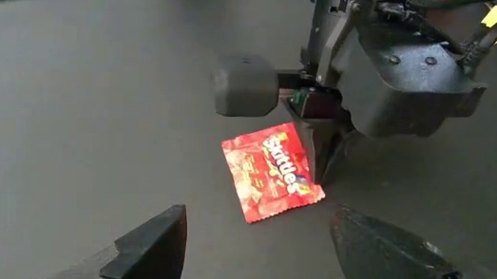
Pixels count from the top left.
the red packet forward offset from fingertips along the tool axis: 0.179 m
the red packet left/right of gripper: right
